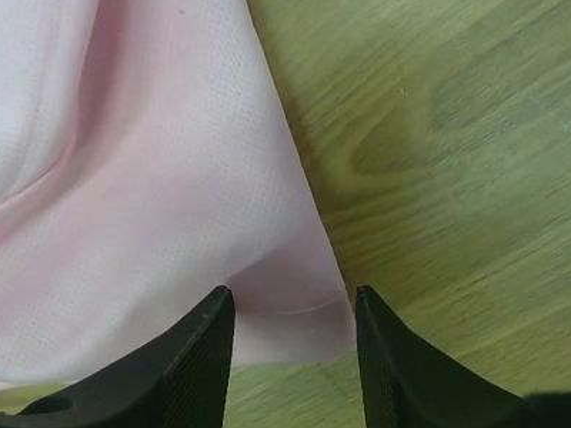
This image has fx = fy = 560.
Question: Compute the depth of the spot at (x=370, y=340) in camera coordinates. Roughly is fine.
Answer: 109 mm.

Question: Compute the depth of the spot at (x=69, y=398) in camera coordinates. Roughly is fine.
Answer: 80 mm.

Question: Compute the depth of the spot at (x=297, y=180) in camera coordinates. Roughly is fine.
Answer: 147 mm.

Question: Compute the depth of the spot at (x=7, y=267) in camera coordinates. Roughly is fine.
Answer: 155 mm.

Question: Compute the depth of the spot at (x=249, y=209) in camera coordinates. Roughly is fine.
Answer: 147 mm.

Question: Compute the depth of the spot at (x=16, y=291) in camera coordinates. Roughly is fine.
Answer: 155 mm.

